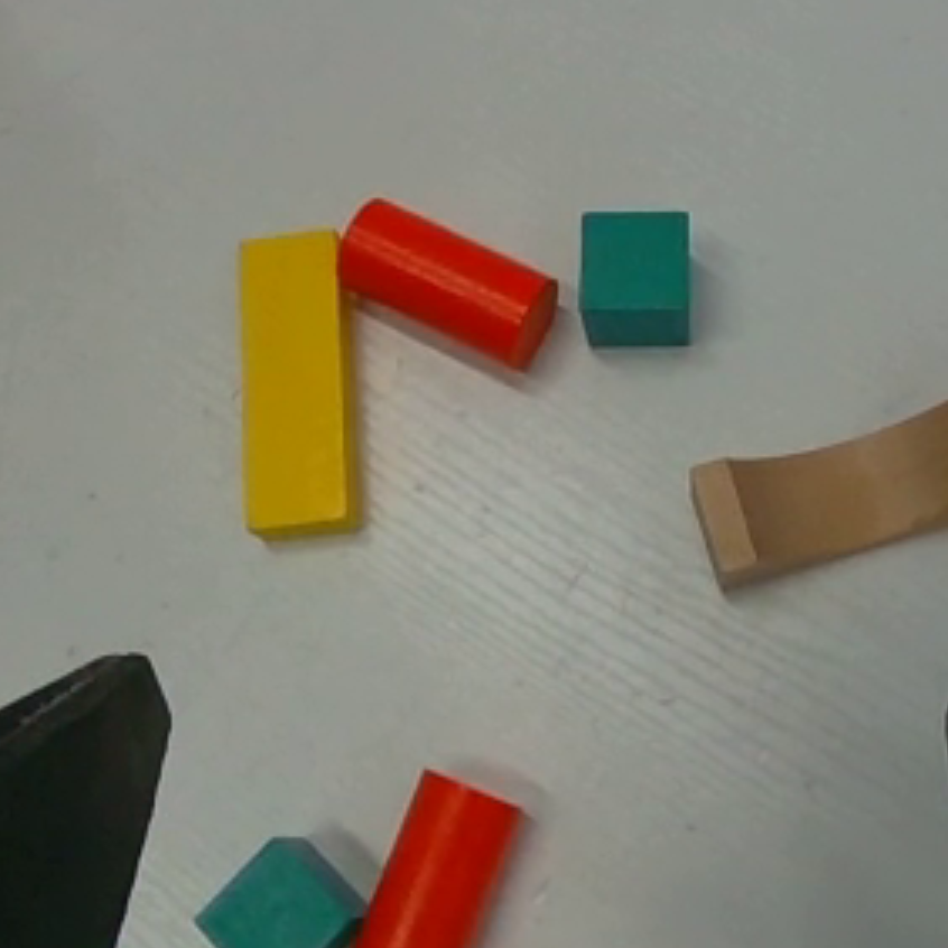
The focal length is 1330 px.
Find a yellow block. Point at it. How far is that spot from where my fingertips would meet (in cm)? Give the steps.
Where the fingertips would meet: pixel (546, 688), depth: about 14.9 cm
Yellow block: pixel (300, 374), depth: about 31.9 cm
Ahead = object depth - fingertip depth = 31.9 - 14.9 = 17.0 cm
Right of the fingertips: about -5.9 cm
Down from the fingertips: about -5.2 cm
Distance = sqrt(ahead^2 + right^2 + down^2) = sqrt(17.0^2 + (-5.9)^2 + (-5.2)^2) = 18.7 cm
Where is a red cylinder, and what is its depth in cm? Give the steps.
Location: (411, 946)
Edge pixels: (382, 881), (479, 920)
Span in pixels = sqrt((479 - 382)^2 + (920 - 881)^2) = 105 px
Actual span: about 2.2 cm
Depth = focal length * actual span / span in pixels = 1330 * 2.2 / 105 = 27.9 cm
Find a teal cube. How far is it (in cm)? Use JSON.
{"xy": [284, 912], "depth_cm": 27.8}
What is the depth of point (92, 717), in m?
0.130
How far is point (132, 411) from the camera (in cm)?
33.5
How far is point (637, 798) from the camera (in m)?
0.299
